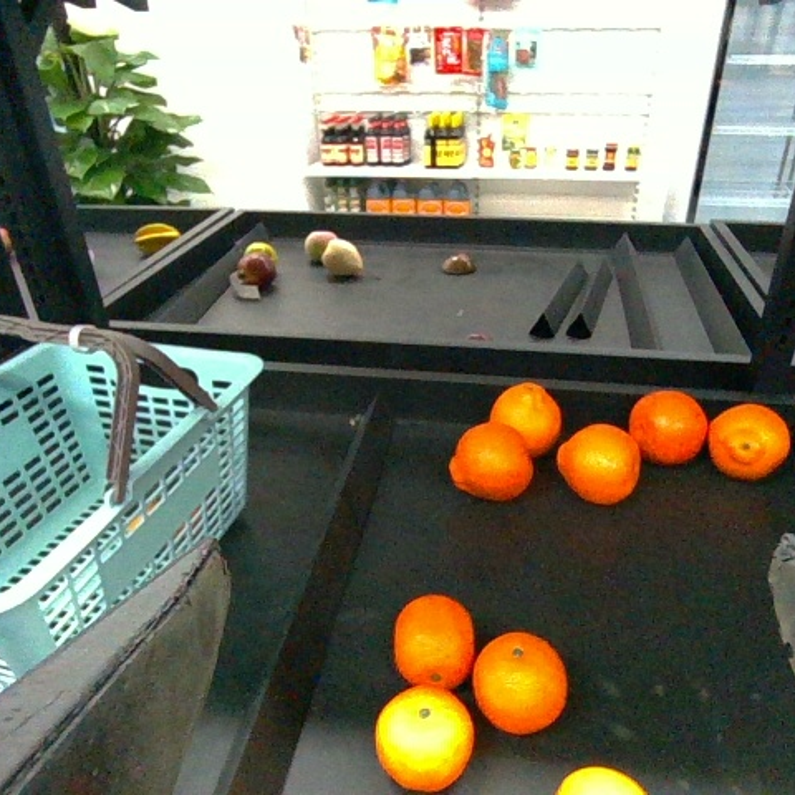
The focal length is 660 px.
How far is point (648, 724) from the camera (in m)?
0.55
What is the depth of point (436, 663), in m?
0.56
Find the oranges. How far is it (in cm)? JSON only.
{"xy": [517, 679], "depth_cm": 52.8}
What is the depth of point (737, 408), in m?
0.82
